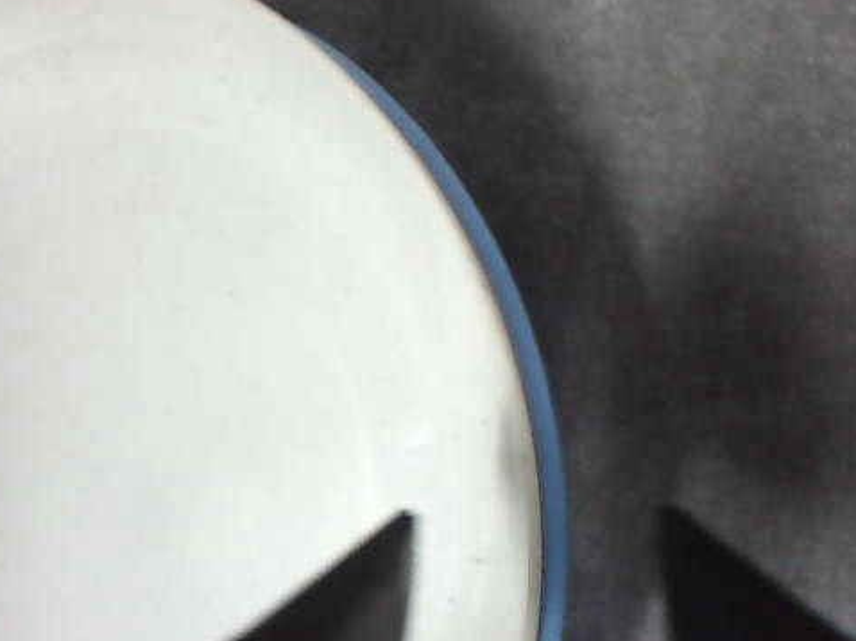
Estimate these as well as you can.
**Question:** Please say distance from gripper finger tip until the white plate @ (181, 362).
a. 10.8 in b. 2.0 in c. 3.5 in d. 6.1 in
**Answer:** c.

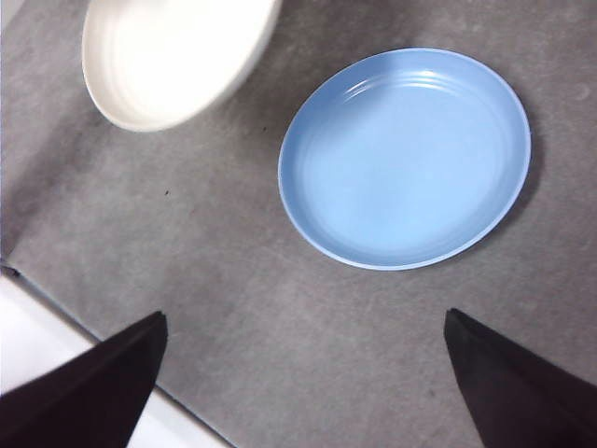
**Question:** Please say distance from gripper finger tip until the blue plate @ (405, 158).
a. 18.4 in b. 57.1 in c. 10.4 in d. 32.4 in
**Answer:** c.

